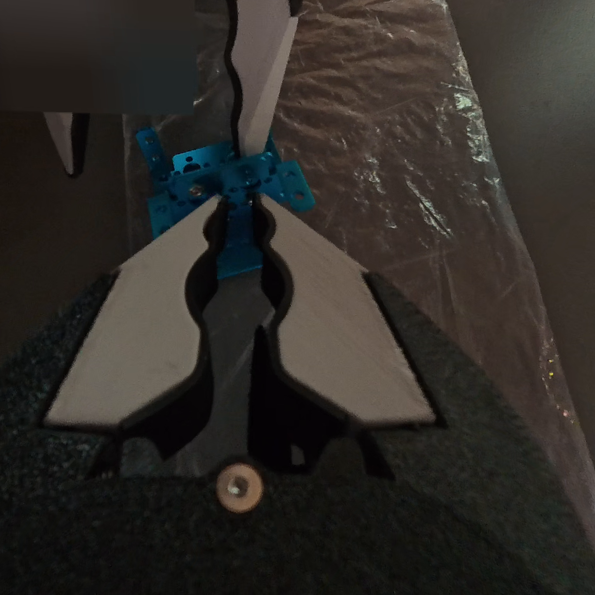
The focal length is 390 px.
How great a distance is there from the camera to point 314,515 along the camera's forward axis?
55mm

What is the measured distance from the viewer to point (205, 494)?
0.178 feet

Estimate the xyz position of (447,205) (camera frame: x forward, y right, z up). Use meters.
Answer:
(0.189, 0.068, 0.045)

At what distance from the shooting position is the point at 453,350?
0.271 ft

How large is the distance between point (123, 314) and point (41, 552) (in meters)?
0.043

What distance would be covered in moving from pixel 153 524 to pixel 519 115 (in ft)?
0.756

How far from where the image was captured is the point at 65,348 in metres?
0.073

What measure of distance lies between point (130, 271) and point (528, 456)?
0.083 meters

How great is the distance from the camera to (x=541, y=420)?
18.2 cm

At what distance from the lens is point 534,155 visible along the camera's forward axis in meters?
0.199

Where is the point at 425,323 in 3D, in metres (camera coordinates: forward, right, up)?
(0.088, 0.026, -0.004)

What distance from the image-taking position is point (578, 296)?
19.2 cm

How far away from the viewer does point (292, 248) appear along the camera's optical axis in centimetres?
10.4

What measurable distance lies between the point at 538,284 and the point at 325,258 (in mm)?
129

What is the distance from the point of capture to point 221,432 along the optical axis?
0.528 feet

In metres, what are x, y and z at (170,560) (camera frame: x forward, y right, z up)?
(0.049, -0.015, -0.030)
